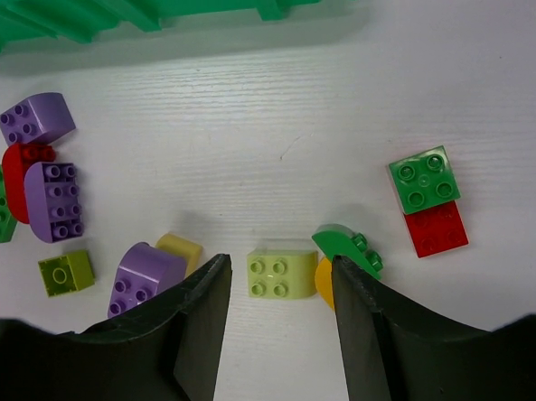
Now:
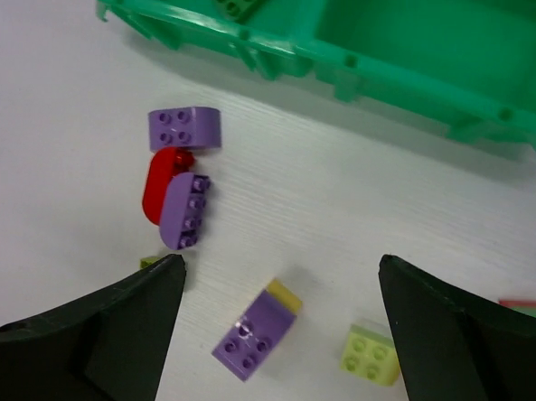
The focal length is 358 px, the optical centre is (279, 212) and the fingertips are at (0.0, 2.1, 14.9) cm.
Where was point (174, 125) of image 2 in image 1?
[18, 122]
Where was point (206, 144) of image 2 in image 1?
[55, 130]
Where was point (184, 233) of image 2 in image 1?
[58, 223]
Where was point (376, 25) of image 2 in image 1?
out of view
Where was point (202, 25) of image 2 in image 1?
out of view
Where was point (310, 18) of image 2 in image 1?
out of view
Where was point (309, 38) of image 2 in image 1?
out of view
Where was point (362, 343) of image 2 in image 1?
[260, 263]
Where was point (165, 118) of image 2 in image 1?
[7, 118]
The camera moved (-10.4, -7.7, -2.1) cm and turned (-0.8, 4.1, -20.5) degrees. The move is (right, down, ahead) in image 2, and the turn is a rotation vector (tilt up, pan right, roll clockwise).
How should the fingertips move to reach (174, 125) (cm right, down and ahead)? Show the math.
In image 1: (18, 122)
Lens distortion: small
With the camera's turn undone = (18, 122) rotated by (0.8, -4.1, 20.5) degrees = (29, 16)
Shift in x = 29 - 174 = -145 px
Pixels from centre = 29 - 279 = -250 px
Depth = (focal length * move right - pixels from centre * move ahead) / shift = (358 * (-10.4) - (-250) * (-2.1)) / (-145) = (-3723.2 - 525) / (-145) = -4248.2 / (-145) = 29.3 cm
Right of the camera = (x - centre x) * depth / focal length = (174 - 279) * 29.3 / 358 = -8.6 cm
Down from the camera = (y - centre y) * depth / focal length = (125 - 212) * 29.3 / 358 = -7.1 cm
From the fingertips = (right, down, depth) - fingertips = (-8.6, -7.1, 29.3) - (0.0, 2.1, 14.9) = (-8.6, -9.2, 14.4) cm
If I closed now, would that point be between the fingertips? no
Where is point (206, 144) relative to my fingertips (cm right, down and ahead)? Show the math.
In image 1: (55, 130)
Lens distortion: small
With the camera's turn undone = (55, 130) rotated by (0.8, -4.1, 20.5) degrees = (64, 39)
Shift in x = 64 - 206 = -142 px
Pixels from centre = 64 - 279 = -215 px
Depth = (focal length * move right - pixels from centre * move ahead) / shift = (358 * (-10.4) - (-215) * (-2.1)) / (-142) = (-3723.2 - 451.5) / (-142) = -4174.7 / (-142) = 29.4 cm
Right of the camera = (x - centre x) * depth / focal length = (206 - 279) * 29.4 / 358 = -6.0 cm
Down from the camera = (y - centre y) * depth / focal length = (144 - 212) * 29.4 / 358 = -5.6 cm
From the fingertips = (right, down, depth) - fingertips = (-6.0, -5.6, 29.4) - (0.0, 2.1, 14.9) = (-6.0, -7.7, 14.5) cm
If I closed now, would that point be between the fingertips? no
